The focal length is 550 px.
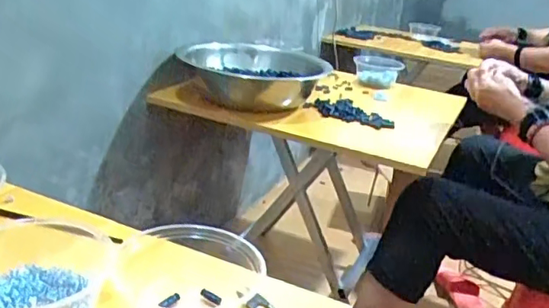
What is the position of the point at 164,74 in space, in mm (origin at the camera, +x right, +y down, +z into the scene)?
(-214, -155, 1067)

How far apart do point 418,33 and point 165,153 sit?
4.123 feet

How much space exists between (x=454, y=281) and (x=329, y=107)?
63.2cm

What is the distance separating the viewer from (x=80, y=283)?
514 millimetres

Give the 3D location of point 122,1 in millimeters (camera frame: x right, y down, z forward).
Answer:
(-277, -277, 1003)

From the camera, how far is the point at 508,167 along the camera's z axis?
132.6 cm

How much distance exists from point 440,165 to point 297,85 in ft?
2.30

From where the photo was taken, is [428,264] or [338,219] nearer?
[428,264]

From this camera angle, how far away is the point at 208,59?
44.99 inches

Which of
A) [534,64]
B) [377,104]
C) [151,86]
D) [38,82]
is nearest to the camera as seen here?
[38,82]

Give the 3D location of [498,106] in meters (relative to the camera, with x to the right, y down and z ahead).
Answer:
(0.414, -0.088, 1.019)

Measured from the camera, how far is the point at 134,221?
109.6cm

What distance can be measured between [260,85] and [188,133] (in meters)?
0.27

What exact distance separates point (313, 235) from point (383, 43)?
0.93 metres

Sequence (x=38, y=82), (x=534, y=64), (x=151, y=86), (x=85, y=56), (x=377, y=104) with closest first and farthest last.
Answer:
(x=38, y=82)
(x=85, y=56)
(x=151, y=86)
(x=377, y=104)
(x=534, y=64)

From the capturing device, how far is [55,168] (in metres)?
0.91

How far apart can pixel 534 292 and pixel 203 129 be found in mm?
757

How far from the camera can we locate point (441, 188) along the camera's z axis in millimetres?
969

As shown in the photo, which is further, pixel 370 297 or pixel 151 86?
pixel 370 297

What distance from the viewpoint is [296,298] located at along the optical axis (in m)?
0.55

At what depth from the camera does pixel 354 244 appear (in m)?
1.60

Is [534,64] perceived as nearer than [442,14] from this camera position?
Yes

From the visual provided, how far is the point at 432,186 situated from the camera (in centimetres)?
96.3
